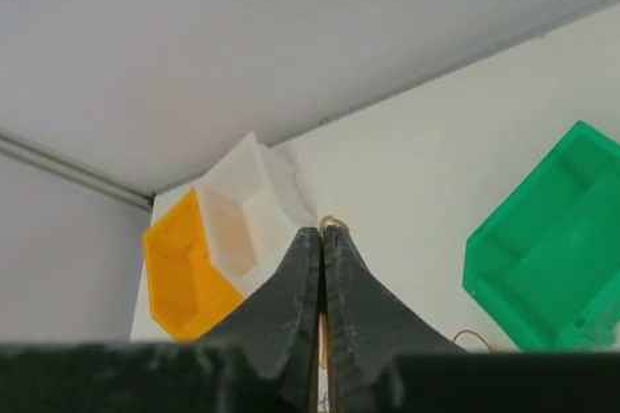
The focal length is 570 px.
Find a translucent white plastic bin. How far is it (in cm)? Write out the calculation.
Position in the image: (255, 215)
Edges: (209, 253), (294, 168)
Apparent size = √((294 − 209)² + (253 − 168)²) = 120 px
True size ≈ 16.1 cm
Distance from the camera = focal length × true size / apparent size = 570 × 16.1 / 120 = 76.5 cm
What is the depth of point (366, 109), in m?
0.760
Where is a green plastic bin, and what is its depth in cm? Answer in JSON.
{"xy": [592, 229], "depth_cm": 51.0}
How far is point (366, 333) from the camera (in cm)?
7.8
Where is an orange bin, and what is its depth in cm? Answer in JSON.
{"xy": [192, 295], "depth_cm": 82.2}
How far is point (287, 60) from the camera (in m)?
0.713
